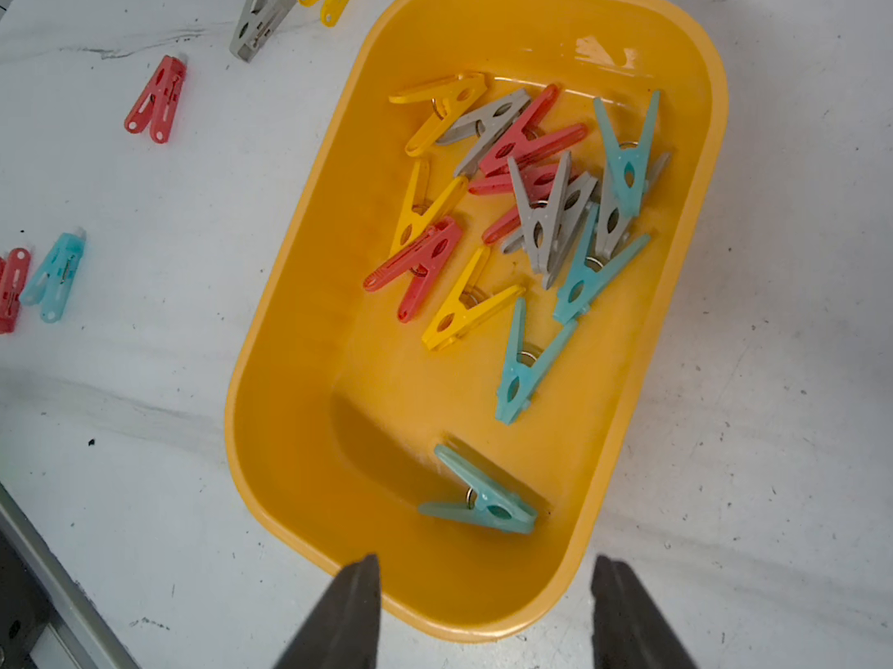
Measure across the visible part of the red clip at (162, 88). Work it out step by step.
Real span ≈ 4.7 cm
Endpoints: (149, 125), (174, 57)
Span in pixels = √((174 − 149)² + (125 − 57)²) = 72 px
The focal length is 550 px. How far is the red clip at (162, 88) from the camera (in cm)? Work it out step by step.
Distance = focal length × real span / span in pixels = 550 × 4.7 / 72 = 35.9 cm
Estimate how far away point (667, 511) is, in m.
0.24
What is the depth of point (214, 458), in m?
0.32
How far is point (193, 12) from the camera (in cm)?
39.7
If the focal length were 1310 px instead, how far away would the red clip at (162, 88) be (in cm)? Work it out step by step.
Distance = focal length × real span / span in pixels = 1310 × 4.7 / 72 = 85.5 cm
